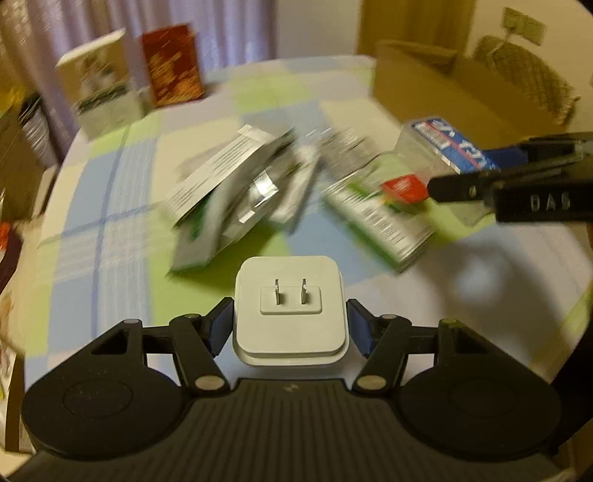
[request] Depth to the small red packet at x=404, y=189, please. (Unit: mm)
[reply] 304 mm
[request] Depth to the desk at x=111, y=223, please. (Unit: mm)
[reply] 301 mm
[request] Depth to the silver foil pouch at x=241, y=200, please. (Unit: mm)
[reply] 249 mm
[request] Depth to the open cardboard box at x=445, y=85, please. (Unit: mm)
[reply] 289 mm
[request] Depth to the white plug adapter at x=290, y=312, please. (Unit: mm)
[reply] 131 mm
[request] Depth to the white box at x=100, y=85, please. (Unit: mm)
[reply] 348 mm
